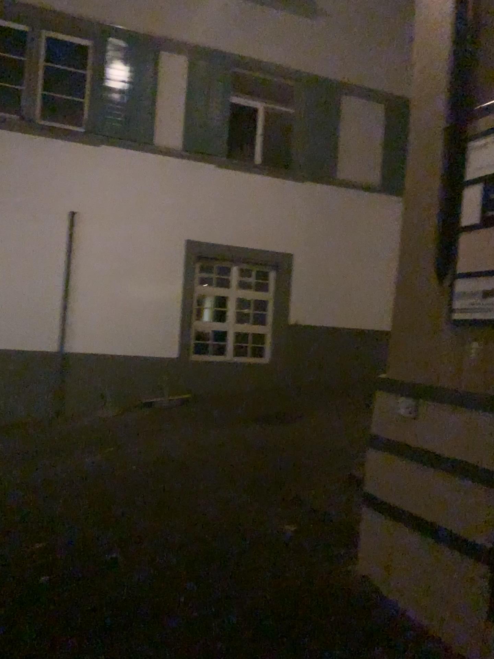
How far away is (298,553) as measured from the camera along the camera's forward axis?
11.7 ft

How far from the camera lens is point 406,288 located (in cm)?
323

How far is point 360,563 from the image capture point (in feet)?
10.8

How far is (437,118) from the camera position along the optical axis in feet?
10.3

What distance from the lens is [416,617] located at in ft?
9.31

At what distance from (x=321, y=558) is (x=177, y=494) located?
1.59m

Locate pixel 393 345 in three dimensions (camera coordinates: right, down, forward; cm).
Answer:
(88, 14, 328)

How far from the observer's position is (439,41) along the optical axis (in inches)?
126

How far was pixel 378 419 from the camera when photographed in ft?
10.9

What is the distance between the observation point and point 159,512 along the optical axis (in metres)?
4.28

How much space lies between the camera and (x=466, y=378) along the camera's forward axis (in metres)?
2.78

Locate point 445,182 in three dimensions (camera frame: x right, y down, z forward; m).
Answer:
(1.10, -0.77, 3.02)

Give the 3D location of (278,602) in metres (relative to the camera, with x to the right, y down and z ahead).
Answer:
(0.17, 1.53, 3.01)

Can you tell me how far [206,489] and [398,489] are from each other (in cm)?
210

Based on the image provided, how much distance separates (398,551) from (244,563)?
3.22 ft

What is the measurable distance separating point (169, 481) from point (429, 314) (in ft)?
9.64
